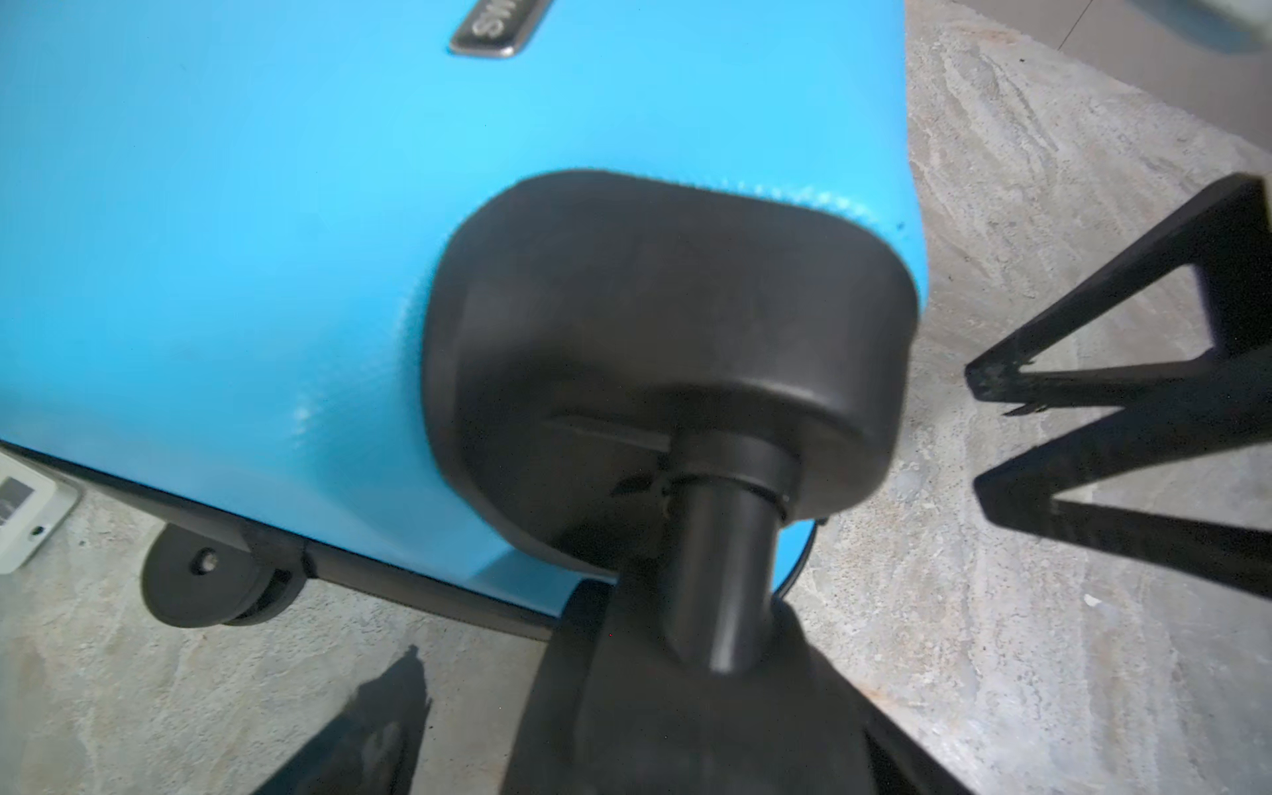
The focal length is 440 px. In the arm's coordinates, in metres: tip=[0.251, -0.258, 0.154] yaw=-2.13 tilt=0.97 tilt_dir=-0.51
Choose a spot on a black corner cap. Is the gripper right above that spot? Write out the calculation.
Black corner cap: pixel (654, 329)
Spot straight below the gripper: (634, 682)
Offset right in the image ≈ 0.010 m
Offset up in the image ≈ 0.038 m
Image right, in the arm's axes = (cos(yaw), sin(yaw)) = (cos(-2.13), sin(-2.13)) = (-0.531, -0.848)
Image up, in the arm's axes = (-sin(yaw), cos(yaw)) = (0.848, -0.531)
Move = offset right · image right + offset up · image up = 0.010 · (-0.531, -0.848) + 0.038 · (0.848, -0.531) = (0.027, -0.029) m
New position = tip + move = (0.251, -0.258) + (0.027, -0.029) = (0.278, -0.287) m
Length of the move = √(0.027² + (-0.029)²) = 0.040 m
Lined up (within 0.02 m)? 0.040 ≥ 0.02, so no
